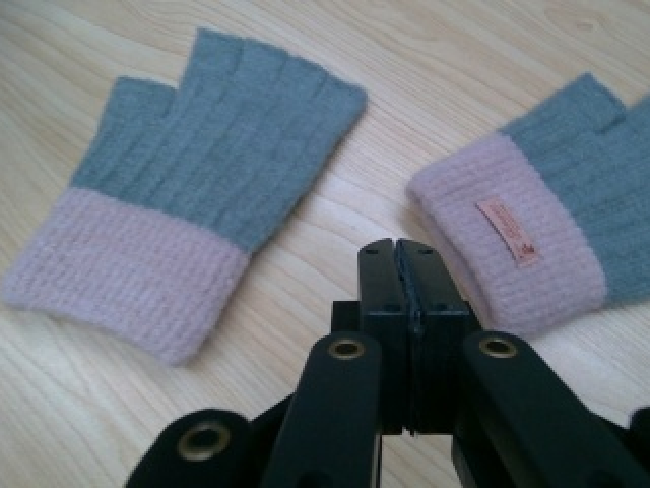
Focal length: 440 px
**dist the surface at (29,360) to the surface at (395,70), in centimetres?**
20.8 centimetres

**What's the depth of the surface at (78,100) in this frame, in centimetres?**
22.5 centimetres

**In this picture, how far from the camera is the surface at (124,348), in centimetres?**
17.6 centimetres

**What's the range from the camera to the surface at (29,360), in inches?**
6.9 inches

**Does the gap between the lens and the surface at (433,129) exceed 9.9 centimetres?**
Yep

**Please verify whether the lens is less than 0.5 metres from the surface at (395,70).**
Yep

